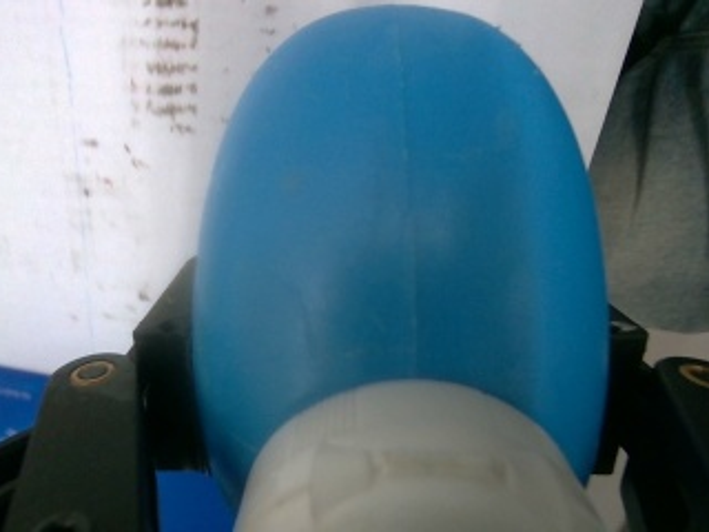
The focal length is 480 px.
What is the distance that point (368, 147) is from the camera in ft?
0.225

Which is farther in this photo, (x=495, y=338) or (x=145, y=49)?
(x=145, y=49)

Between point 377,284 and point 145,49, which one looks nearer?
point 377,284

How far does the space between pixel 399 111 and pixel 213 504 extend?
0.285 metres

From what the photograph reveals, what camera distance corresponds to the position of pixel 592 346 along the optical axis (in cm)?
7.2

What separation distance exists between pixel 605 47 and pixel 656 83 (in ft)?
0.573

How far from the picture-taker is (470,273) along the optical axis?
6.7 cm

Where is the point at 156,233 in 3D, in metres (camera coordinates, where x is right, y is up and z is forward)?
(-0.126, 0.020, 0.297)

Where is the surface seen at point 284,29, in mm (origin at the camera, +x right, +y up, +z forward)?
(-37, 124, 250)

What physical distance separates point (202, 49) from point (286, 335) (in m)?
0.239

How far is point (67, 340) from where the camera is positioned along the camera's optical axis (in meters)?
0.330

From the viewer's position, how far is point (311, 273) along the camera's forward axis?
6.7cm

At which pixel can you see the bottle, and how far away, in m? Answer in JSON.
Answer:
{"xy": [397, 253], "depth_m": 0.067}

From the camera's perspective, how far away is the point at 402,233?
0.219 ft

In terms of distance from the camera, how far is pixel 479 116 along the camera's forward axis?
0.233 ft

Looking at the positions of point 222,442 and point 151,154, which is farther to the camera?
point 151,154

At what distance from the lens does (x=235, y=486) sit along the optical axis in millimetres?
71

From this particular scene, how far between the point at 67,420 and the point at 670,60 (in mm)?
459
